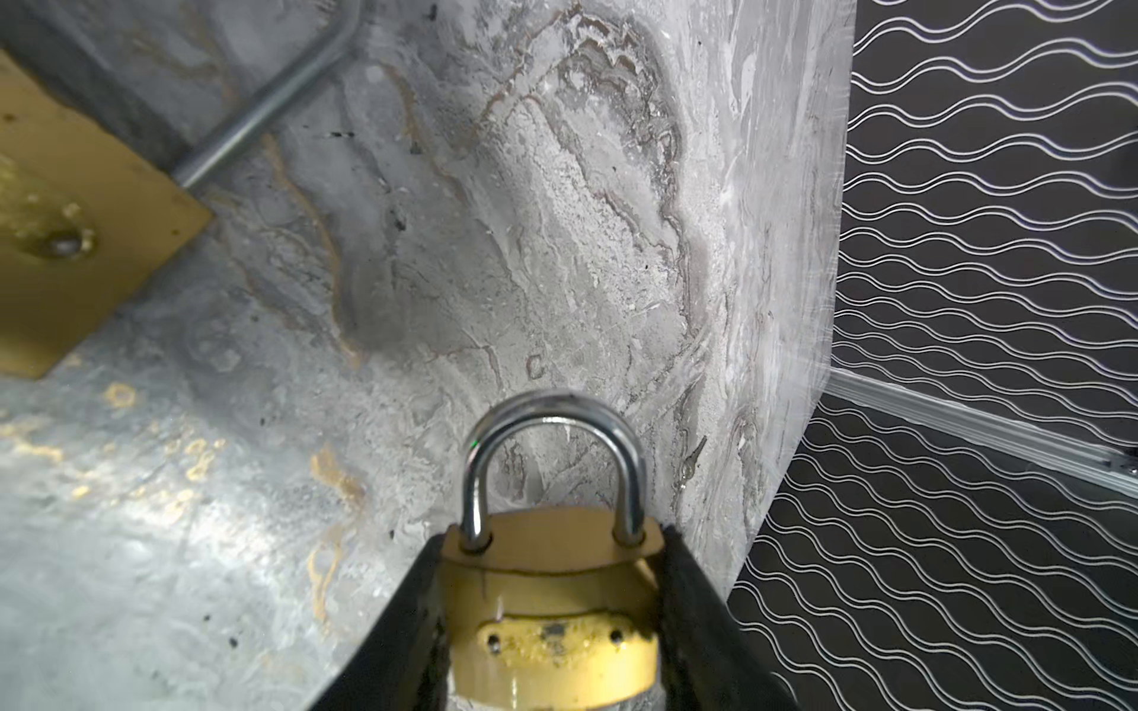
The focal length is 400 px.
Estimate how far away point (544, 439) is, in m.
0.214
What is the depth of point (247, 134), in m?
0.100
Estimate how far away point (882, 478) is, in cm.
69.0
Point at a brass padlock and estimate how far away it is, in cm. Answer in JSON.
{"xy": [551, 598], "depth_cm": 7.4}
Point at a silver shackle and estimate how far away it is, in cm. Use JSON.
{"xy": [543, 406], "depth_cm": 7.6}
